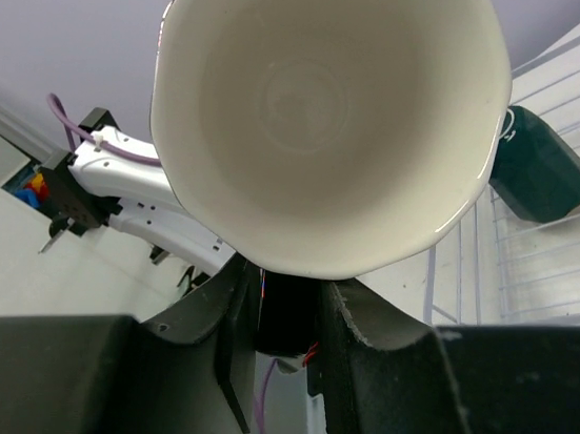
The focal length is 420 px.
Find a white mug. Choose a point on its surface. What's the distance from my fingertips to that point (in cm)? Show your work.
Where the fingertips would meet: pixel (284, 238), depth: about 14.9 cm
White mug: pixel (333, 87), depth: about 12.3 cm
Ahead = object depth - fingertip depth = 12.3 - 14.9 = -2.6 cm
Right of the fingertips: about 1.5 cm
Down from the fingertips: about -4.8 cm
Straight-line distance = sqrt(ahead^2 + right^2 + down^2) = sqrt((-2.6)^2 + 1.5^2 + (-4.8)^2) = 5.7 cm
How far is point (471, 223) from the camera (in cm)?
52.3
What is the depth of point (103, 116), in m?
0.458
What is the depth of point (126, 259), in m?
2.709
